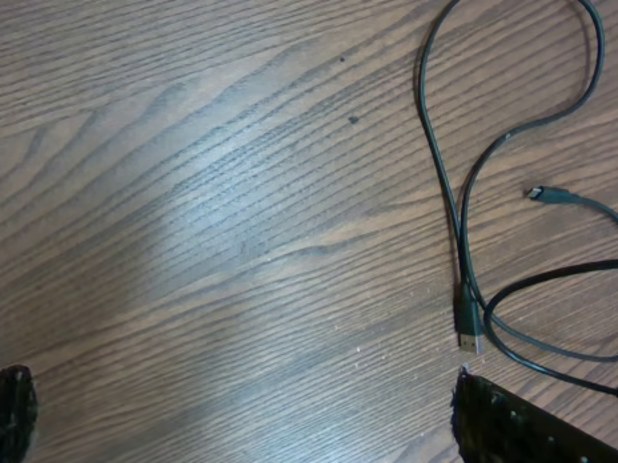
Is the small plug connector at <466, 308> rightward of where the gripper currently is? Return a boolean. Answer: true
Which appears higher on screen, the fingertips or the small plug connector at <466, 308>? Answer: the small plug connector at <466, 308>
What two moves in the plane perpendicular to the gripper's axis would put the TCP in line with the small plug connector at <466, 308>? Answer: 15.0 centimeters right, 10.2 centimeters down
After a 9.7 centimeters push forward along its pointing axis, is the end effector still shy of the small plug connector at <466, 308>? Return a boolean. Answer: true
